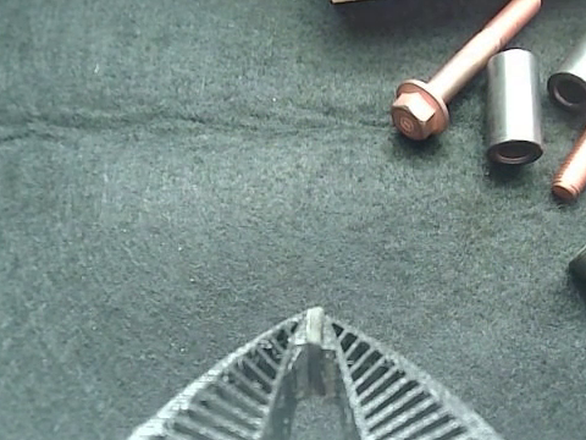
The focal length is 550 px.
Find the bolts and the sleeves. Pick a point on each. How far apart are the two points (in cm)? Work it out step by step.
Bolts: at (473, 56), depth ≈ 17.8 cm
Sleeves: at (513, 106), depth ≈ 16.8 cm
Offset across the image ≈ 2.1 cm
Depth offset = 17.8 - 16.8 = 1.0 cm
Straight-line distance = √(offset across the image² + depth offset²) = √(2.1² + 1.0²) = 2.3 cm
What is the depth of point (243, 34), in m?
0.185
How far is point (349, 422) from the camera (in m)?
0.104
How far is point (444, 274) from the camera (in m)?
0.163
